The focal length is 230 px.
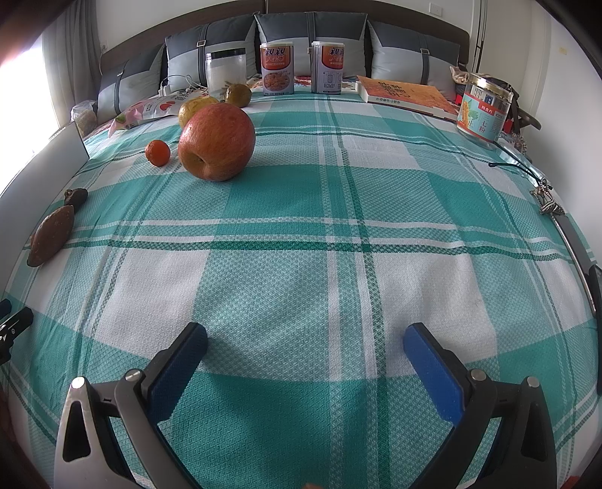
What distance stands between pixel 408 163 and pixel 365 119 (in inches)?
5.24

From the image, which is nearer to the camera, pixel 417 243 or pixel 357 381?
pixel 357 381

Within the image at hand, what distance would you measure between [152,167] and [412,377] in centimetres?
30.9

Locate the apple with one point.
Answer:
(217, 141)

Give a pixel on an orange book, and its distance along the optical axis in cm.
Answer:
[406,94], 35.4 cm

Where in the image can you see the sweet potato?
(51, 234)

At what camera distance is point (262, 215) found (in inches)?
6.27

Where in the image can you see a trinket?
(542,198)

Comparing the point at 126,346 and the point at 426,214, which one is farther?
the point at 426,214

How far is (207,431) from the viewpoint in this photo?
0.254ft

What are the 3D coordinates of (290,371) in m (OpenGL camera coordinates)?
(-0.006, -0.052, -0.098)

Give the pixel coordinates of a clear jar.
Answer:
(225,71)

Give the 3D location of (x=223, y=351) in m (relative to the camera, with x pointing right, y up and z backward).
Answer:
(-0.040, -0.045, -0.103)

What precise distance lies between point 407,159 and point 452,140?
150 mm

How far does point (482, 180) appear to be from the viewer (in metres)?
0.201

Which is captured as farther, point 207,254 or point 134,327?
point 207,254

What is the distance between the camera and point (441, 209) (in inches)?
6.53

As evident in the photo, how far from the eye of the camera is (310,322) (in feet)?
0.371

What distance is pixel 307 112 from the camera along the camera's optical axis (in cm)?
29.8

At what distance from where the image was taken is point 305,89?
0.407m

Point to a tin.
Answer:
(484,107)

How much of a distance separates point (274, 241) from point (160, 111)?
43.8cm

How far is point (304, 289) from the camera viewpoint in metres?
0.124
